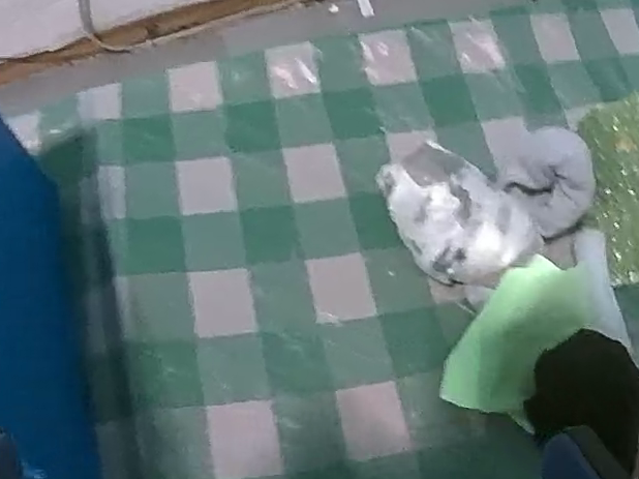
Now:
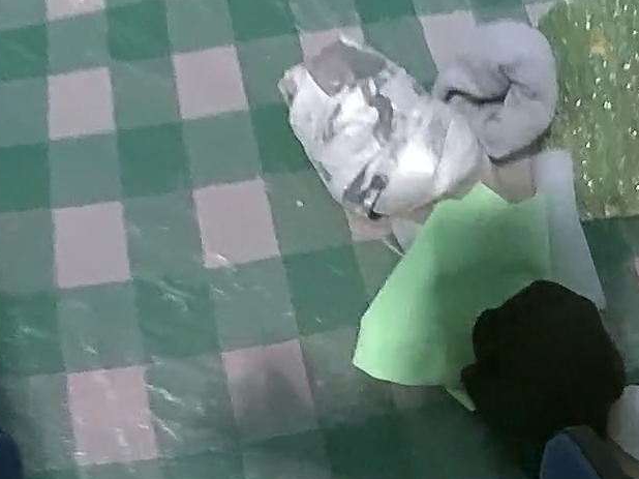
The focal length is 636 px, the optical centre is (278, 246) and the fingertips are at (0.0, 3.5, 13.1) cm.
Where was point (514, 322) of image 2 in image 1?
[564, 362]
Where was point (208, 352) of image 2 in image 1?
[323, 390]
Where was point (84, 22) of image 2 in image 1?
[204, 116]
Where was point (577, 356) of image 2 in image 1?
[612, 388]
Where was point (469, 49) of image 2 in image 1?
[526, 151]
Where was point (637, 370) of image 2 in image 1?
out of view
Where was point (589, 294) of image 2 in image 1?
[620, 339]
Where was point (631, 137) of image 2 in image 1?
out of view
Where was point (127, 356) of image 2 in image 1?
[256, 392]
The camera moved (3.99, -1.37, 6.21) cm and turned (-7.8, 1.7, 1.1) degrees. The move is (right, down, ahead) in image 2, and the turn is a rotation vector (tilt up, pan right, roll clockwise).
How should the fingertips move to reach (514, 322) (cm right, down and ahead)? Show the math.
Match in image 1: (564, 362)
Lens distortion: too large to triangulate
Depth by eye ≈ 20.4 cm
Right of the camera ≈ 8.0 cm
Down from the camera ≈ 2.6 cm
Offset = (right, down, depth) − fingertips = (8.0, 2.6, 20.4) − (0.0, 3.5, 13.1) = (8.0, -0.9, 7.3) cm
If I closed now, would that point be between the fingertips? no
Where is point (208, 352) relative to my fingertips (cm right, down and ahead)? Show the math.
Match in image 1: (323, 390)
Lens distortion: small
Corrected for the turn = (323, 390) rotated by (7.8, -1.7, -1.1) degrees = (305, 300)
Disparity in x = 305 − 208 = 97 px
Pixels from centre = 305 − 278 = 27 px
Depth = (focal length × move right − pixels from centre × move ahead) / disparity = (636 × 3.99 − 27 × 6.21) / 97 = (2537.64 − 167.67) / 97 = 2369.97 / 97 = 24.4 cm
Right of the camera = (x − centre x) × depth / focal length = (208 − 278) × 24.4 / 636 = -2.7 cm
Down from the camera = (y − centre y) × depth / focal length = (352 − 246) × 24.4 / 636 = 4.1 cm
Offset = (right, down, depth) − fingertips = (-2.7, 4.1, 24.4) − (0.0, 3.5, 13.1) = (-2.7, 0.6, 11.3) cm
If I closed now, would that point be between the fingertips? no
